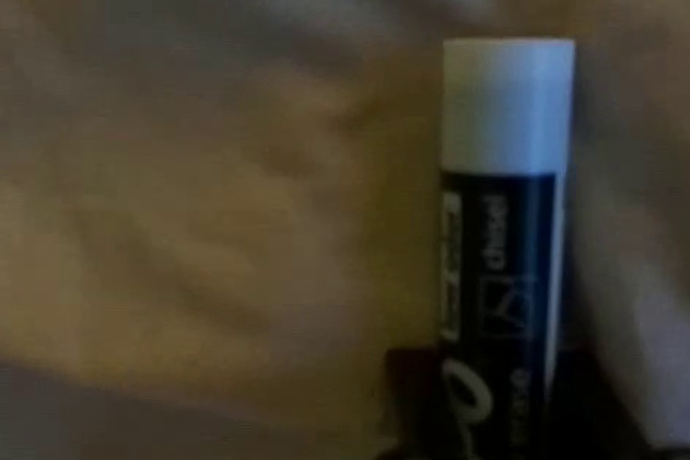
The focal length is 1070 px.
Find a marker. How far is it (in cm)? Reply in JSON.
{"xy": [505, 240], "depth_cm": 15.0}
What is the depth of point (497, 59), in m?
0.146
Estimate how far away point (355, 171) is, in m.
0.173
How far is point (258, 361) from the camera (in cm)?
17.9
